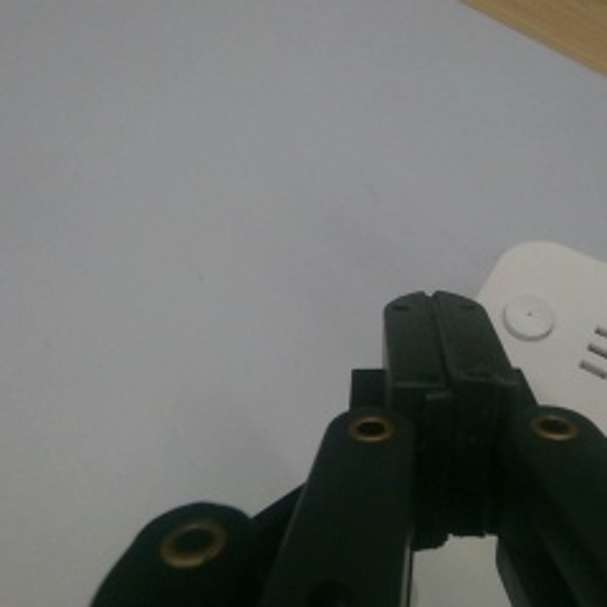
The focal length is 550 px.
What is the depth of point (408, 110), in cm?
25.4
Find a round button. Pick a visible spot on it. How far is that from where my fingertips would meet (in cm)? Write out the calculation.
Where the fingertips would meet: at (414, 335), depth ≈ 11.2 cm
Round button: at (527, 314), depth ≈ 15.8 cm
Ahead = object depth − fingertip depth = 15.8 − 11.2 = 4.6 cm
Right of the fingertips ≈ 3.6 cm
Down from the fingertips ≈ -0.3 cm
Total distance = √(ahead² + right² + down²) = √(4.6² + 3.6² + (-0.3)²) = 5.8 cm
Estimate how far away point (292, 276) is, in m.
0.20
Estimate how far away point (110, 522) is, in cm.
16.0
